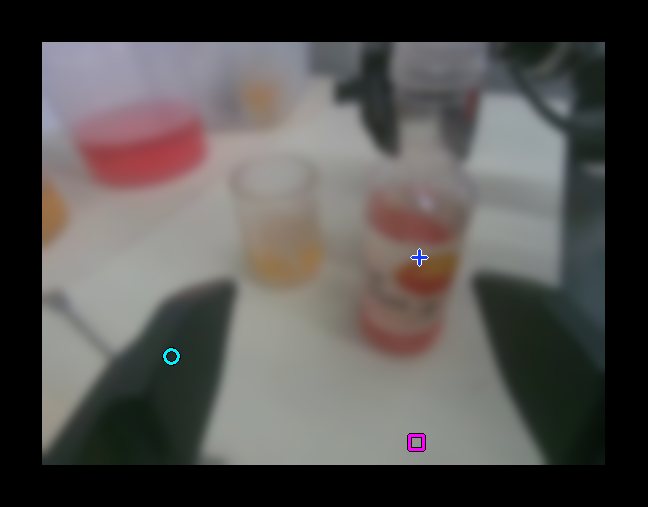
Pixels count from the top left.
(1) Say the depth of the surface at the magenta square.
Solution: 202mm
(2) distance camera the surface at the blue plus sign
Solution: 189mm
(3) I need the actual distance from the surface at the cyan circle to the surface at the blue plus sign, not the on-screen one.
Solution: 150mm
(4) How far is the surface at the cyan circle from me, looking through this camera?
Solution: 62mm
